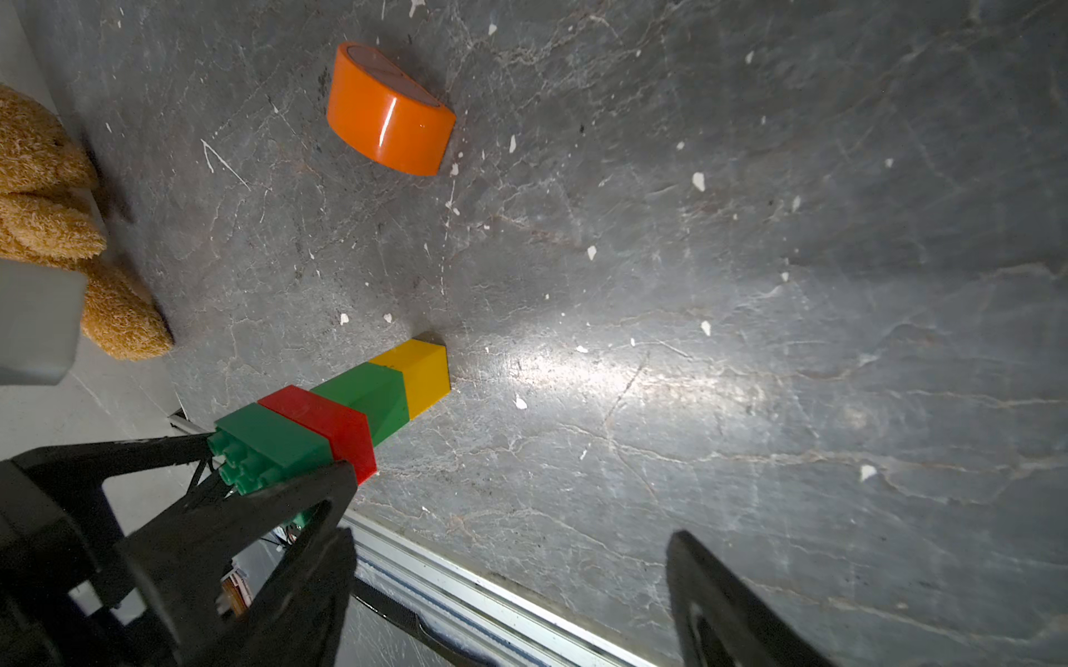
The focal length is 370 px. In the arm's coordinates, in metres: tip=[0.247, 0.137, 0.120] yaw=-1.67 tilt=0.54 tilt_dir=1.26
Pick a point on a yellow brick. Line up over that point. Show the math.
Yellow brick: at (417, 357)
Going straight down, the gripper lands at: (631, 370)
Offset right in the image ≈ -0.125 m
Offset up in the image ≈ -0.013 m (measured parallel to the ground, though from here the point appears above the landing spot)
Image right, in the arm's axes = (cos(yaw), sin(yaw)) = (cos(-1.67), sin(-1.67)) = (-0.099, -0.995)
Image up, in the arm's axes = (-sin(yaw), cos(yaw)) = (0.995, -0.099)
Move = offset right × image right + offset up × image up = -0.125 × (-0.099, -0.995) + (-0.013) × (0.995, -0.099) = (-0.001, 0.126) m
New position = tip + move = (0.247, 0.137) + (-0.001, 0.126) = (0.246, 0.263) m
Length of the move = √((-0.001)² + 0.126²) = 0.126 m
Lined up to begin with (within 0.02 m)? 0.126 ≥ 0.02, so no
